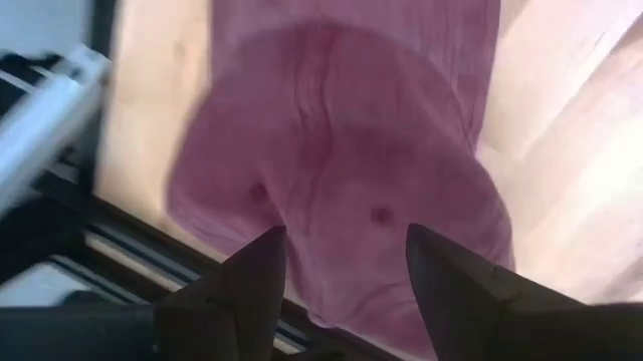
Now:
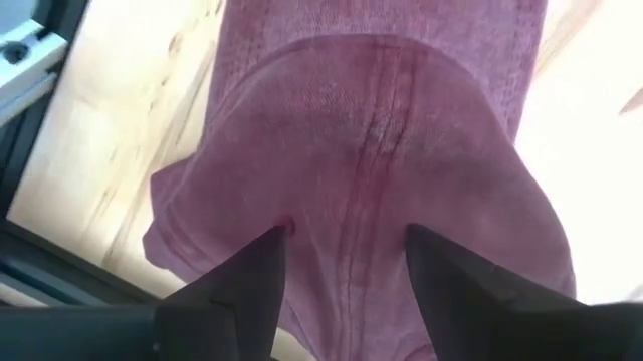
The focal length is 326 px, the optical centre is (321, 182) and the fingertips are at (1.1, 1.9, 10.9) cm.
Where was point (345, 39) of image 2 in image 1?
[278, 32]
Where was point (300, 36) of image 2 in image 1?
[252, 33]
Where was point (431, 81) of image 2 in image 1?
[343, 59]
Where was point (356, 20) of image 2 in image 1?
[286, 16]
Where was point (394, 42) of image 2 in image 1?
[314, 31]
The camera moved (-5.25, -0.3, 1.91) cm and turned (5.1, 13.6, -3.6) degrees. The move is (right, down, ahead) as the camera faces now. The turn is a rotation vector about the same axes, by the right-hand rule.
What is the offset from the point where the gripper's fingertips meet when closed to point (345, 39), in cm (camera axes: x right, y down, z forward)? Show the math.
Same point in image 1: (278, 32)
Lens distortion: small
Corrected for the turn = (278, 32) rotated by (-5.1, -13.6, 3.6) degrees = (208, 54)
Disparity in x = 208 - 345 = -137 px
Pixels from centre = 208 - 321 = -113 px
Depth = (focal length * move right - pixels from centre * move ahead) / disparity = (326 * (-5.25) - (-113) * 1.91) / (-137) = (-1711.5 - (-215.83)) / (-137) = -1495.67 / (-137) = 10.9 cm
Right of the camera = (x - centre x) * depth / focal length = (345 - 321) * 10.9 / 326 = 0.8 cm
Down from the camera = (y - centre y) * depth / focal length = (39 - 182) * 10.9 / 326 = -4.8 cm
From the fingertips = (right, down, depth) - fingertips = (0.8, -4.8, 10.9) - (1.1, 1.9, 10.9) = (-0.3, -6.7, 0.0) cm
Between the fingers? no
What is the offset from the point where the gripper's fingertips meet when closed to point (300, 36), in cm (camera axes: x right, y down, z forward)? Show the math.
Same point in image 1: (252, 33)
Lens distortion: small
Corrected for the turn = (252, 33) rotated by (-5.1, -13.6, 3.6) degrees = (179, 50)
Disparity in x = 179 - 300 = -121 px
Pixels from centre = 179 - 321 = -142 px
Depth = (focal length * move right - pixels from centre * move ahead) / disparity = (326 * (-5.25) - (-142) * 1.91) / (-121) = (-1711.5 - (-271.22)) / (-121) = -1440.28 / (-121) = 11.9 cm
Right of the camera = (x - centre x) * depth / focal length = (300 - 321) * 11.9 / 326 = -0.8 cm
Down from the camera = (y - centre y) * depth / focal length = (36 - 182) * 11.9 / 326 = -5.3 cm
From the fingertips = (right, down, depth) - fingertips = (-0.8, -5.3, 11.9) - (1.1, 1.9, 10.9) = (-1.9, -7.2, 1.0) cm
Between the fingers? no
